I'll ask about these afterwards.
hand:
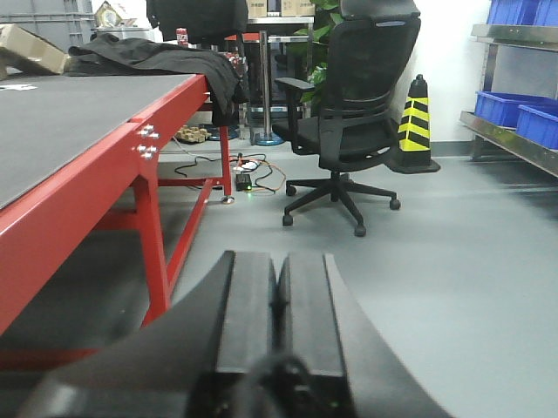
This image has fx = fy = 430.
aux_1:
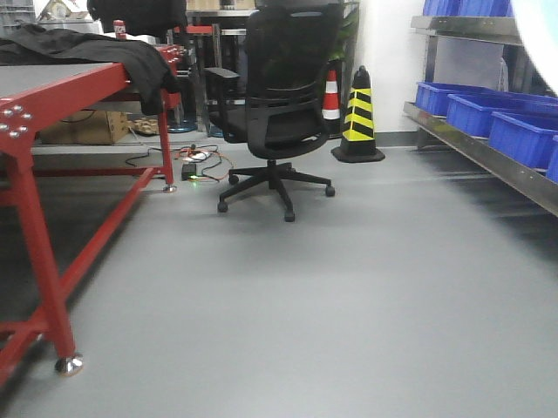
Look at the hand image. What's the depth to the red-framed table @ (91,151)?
2 feet
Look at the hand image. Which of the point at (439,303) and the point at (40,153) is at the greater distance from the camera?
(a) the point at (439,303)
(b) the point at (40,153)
(a) the point at (439,303)
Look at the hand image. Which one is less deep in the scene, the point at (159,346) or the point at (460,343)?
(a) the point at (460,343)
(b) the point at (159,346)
(b) the point at (159,346)
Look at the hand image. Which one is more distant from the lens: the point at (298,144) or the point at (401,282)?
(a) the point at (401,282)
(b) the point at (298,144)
(b) the point at (298,144)
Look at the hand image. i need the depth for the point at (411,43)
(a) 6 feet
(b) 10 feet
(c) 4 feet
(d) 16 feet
(a) 6 feet
